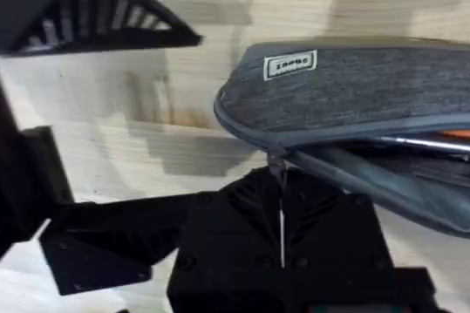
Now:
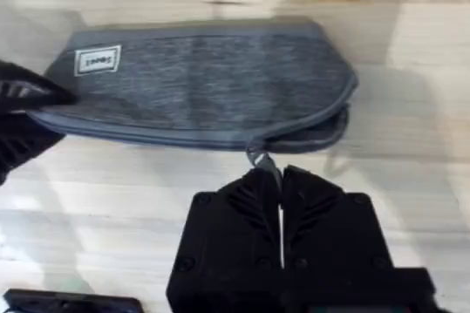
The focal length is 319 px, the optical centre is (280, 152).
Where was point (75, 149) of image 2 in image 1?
[217, 177]
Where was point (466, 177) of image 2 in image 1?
out of view
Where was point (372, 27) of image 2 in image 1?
out of view
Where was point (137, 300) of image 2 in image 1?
out of view
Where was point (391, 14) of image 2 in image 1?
out of view
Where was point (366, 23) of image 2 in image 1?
out of view
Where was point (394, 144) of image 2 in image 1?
out of view
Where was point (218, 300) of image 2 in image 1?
on the gripper
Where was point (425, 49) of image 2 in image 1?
out of view
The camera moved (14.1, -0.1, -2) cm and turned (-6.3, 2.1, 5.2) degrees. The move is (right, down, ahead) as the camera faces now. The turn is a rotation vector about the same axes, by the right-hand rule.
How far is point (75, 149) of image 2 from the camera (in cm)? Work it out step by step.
In image 1: (217, 177)
Lens distortion: small
Without the rotation = (217, 177) rotated by (6.3, -2.1, -5.2) degrees = (206, 148)
Disparity in x = 206 - 75 = 131 px
Pixels from centre = 206 - 280 = -74 px
Depth = (focal length × move right - pixels from centre × move ahead) / disparity = (319 × 14.1 - (-74) × (-2)) / 131 = (4497.9 - 148) / 131 = 4349.9 / 131 = 33.2 cm
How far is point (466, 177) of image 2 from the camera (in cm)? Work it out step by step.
In image 1: out of view, so can't triangulate
Depth by eye ≈ 30.5 cm
